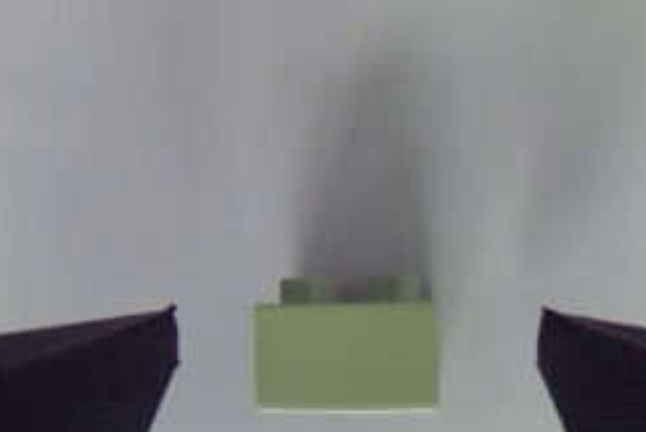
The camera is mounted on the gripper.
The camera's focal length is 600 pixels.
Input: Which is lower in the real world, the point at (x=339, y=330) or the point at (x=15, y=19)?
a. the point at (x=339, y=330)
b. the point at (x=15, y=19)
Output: b.
